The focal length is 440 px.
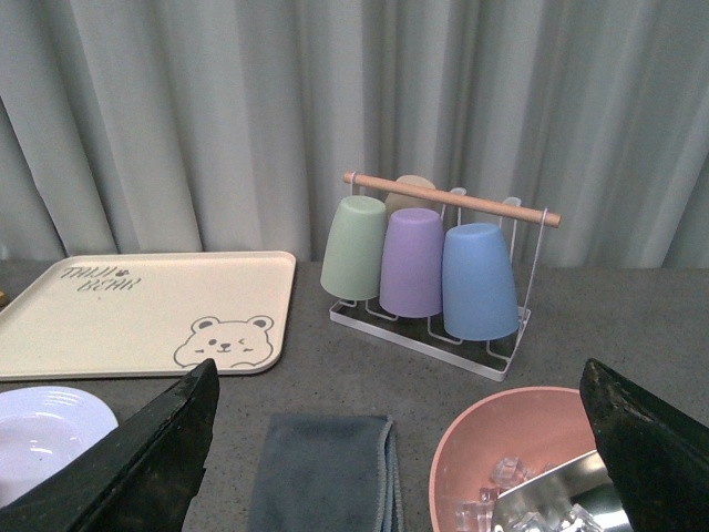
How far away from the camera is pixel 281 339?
1.756 feet

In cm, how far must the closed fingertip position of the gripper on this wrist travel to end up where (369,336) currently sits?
45.5

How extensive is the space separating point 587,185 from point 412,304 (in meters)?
0.366

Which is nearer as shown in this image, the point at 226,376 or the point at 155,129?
the point at 226,376

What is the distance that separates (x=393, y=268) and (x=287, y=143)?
0.274m

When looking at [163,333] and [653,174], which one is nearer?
[163,333]

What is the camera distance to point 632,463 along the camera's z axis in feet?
0.274

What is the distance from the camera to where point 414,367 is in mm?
502

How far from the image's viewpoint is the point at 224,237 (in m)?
0.715

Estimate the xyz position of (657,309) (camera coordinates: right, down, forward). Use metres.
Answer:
(0.412, 0.052, 0.595)

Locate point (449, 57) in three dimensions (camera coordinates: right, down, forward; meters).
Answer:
(0.123, -0.280, 0.574)

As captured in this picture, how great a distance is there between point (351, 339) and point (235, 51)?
1.277 ft

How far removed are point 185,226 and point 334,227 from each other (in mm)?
306

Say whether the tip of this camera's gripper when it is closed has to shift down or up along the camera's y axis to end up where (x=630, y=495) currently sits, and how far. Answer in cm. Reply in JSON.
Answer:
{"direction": "down", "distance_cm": 2.1}

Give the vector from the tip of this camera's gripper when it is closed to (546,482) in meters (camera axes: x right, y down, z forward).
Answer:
(0.125, 0.123, 0.202)

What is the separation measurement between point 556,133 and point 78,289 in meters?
0.747

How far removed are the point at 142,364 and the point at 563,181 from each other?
640 mm

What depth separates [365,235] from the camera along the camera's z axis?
484 mm

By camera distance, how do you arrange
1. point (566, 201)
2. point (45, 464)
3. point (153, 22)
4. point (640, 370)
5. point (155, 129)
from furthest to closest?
1. point (566, 201)
2. point (155, 129)
3. point (153, 22)
4. point (640, 370)
5. point (45, 464)

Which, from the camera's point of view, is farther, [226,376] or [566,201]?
[566,201]

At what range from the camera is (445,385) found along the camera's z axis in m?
0.478

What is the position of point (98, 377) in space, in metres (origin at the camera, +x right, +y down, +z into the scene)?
(-0.293, 0.121, 0.499)

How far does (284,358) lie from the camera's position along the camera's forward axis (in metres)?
0.518

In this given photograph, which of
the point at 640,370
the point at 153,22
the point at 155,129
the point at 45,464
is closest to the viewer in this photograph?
the point at 45,464

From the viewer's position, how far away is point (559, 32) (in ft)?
1.872

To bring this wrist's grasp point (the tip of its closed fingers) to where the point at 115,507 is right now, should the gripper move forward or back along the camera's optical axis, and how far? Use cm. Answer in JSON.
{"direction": "back", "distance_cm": 3.6}

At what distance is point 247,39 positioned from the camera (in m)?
0.545
